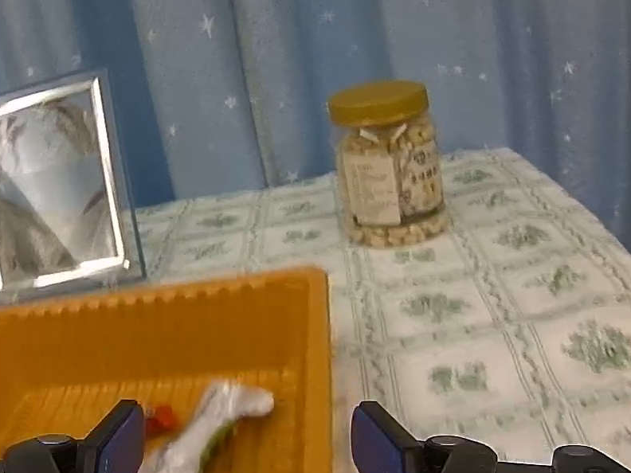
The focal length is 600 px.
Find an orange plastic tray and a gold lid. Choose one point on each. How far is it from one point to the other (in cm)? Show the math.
Orange plastic tray: pixel (39, 368), depth ≈ 44.1 cm
Gold lid: pixel (389, 102), depth ≈ 49.5 cm
Gap in the image plane ≈ 36.1 cm
Depth gap = 49.5 - 44.1 = 5.4 cm
Total distance = sqrt(gap in the image plane^2 + depth gap^2) = sqrt(36.1^2 + 5.4^2) = 36.5 cm
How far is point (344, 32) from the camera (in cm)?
76.9
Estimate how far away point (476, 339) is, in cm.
39.2
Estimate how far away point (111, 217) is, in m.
0.57
